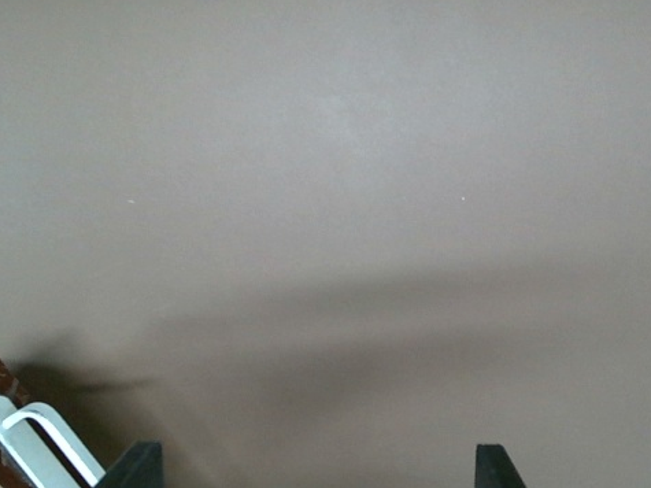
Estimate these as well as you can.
(1) How much distance lies between the spot at x=500, y=225 and the spot at x=617, y=26, point to point, in centimeters? Use a full sentence.
Solution: Between the spot at x=500, y=225 and the spot at x=617, y=26, the distance is 21 cm.
(2) Which one is more in the foreground, the spot at x=617, y=26 or the spot at x=376, y=409? Use a full sentence.
Solution: From the camera's viewpoint, the closer of the spot at x=617, y=26 and the spot at x=376, y=409 is the spot at x=617, y=26.
(3) Please report the distance between the lens and the spot at x=500, y=225. Report lengths in centimeters. Tell me briefly.
Solution: The spot at x=500, y=225 sits 52 cm from the camera.
(4) the depth at the spot at x=587, y=17, in centimeters? Use a full sentence.
Solution: The range from the camera to the spot at x=587, y=17 is 49 cm.
(5) Let me check the distance from the spot at x=587, y=17 to the spot at x=204, y=446. Report lengths in centimeters. Use a full sentence.
Solution: The actual distance between the spot at x=587, y=17 and the spot at x=204, y=446 is close to 59 cm.
